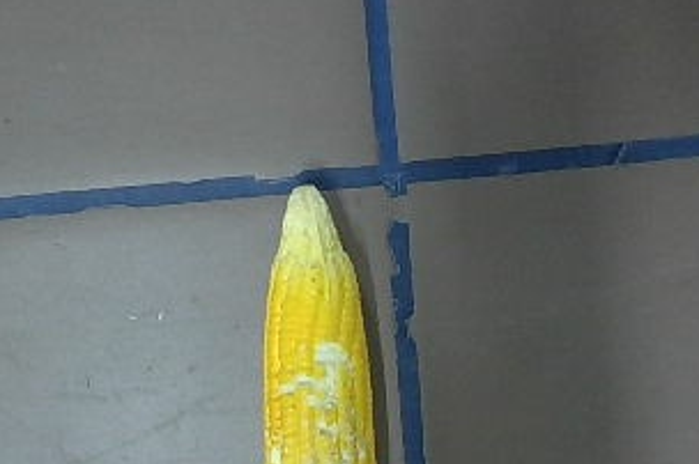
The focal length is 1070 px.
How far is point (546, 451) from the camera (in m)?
0.50
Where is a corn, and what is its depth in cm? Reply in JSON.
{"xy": [316, 352], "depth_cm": 44.4}
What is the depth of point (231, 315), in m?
0.49
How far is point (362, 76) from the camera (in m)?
0.47
